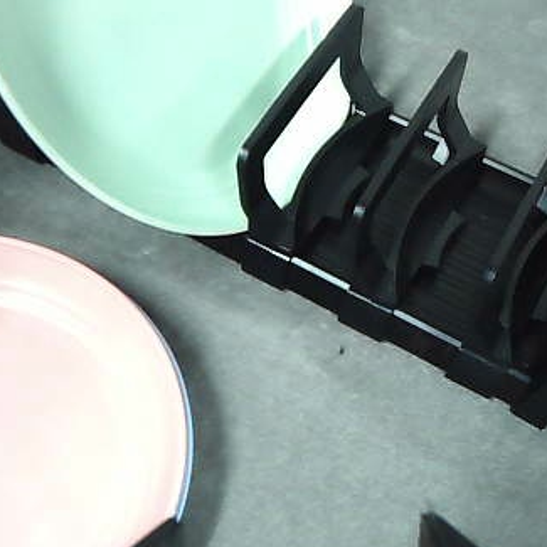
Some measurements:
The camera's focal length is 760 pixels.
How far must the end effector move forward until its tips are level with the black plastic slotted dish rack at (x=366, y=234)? 0.214 m
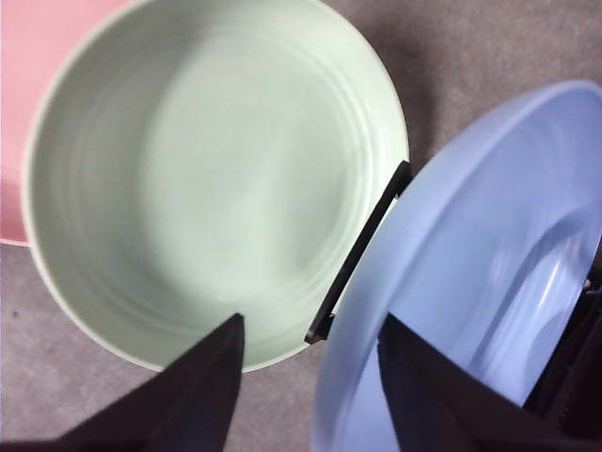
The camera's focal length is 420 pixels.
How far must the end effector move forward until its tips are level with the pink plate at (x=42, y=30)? 0.193 m
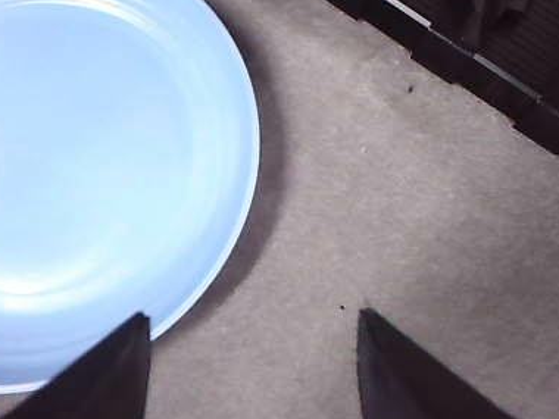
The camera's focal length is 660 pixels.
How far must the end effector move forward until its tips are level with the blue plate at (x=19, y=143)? 0.180 m
